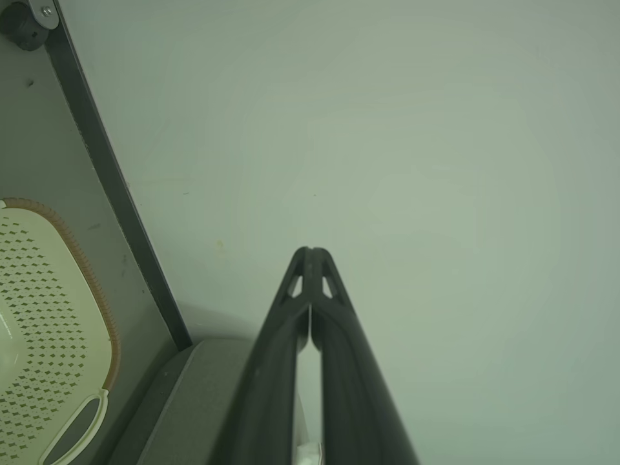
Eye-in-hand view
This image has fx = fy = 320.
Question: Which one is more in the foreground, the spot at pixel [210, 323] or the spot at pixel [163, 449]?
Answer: the spot at pixel [163, 449]

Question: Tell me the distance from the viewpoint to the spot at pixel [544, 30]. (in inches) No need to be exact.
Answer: 17in

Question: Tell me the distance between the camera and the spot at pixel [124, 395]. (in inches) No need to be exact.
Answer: 26in

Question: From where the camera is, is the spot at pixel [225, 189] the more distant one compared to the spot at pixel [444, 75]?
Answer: yes

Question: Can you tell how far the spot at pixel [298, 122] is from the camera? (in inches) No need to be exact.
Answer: 21in

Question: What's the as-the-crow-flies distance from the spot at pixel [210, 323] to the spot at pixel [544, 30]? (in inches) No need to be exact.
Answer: 34in

